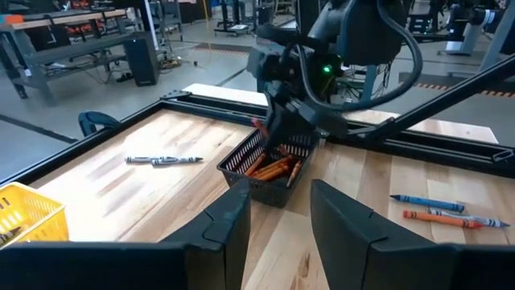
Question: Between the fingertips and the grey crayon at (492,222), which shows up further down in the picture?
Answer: The grey crayon at (492,222) is further down in the picture.

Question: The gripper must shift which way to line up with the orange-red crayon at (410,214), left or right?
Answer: The orange-red crayon at (410,214)? right.

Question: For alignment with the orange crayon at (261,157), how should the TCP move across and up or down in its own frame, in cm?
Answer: Shift 1 cm to the left and 12 cm down.

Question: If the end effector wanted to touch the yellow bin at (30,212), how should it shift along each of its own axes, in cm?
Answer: The TCP reaches the yellow bin at (30,212) after a tool-frame translation of 32 cm to the left, 15 cm down and 20 cm forward.

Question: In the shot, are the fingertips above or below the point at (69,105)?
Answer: The fingertips appear below the point at (69,105) in the shot.

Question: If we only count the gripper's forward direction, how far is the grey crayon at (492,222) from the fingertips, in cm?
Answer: Around 19 cm forward.

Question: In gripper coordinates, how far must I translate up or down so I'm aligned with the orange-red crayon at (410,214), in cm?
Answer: Shift 15 cm down.

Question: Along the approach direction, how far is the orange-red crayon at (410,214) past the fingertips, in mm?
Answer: About 204 mm, forward only.

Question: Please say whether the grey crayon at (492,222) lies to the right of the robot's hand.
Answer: Yes.

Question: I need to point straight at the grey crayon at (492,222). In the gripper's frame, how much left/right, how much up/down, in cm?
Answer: The in-plane displacement from the gripper axis to the grey crayon at (492,222) amounts to 29 cm to the right and 15 cm down.

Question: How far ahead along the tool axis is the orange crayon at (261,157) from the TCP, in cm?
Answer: 33 cm forward.

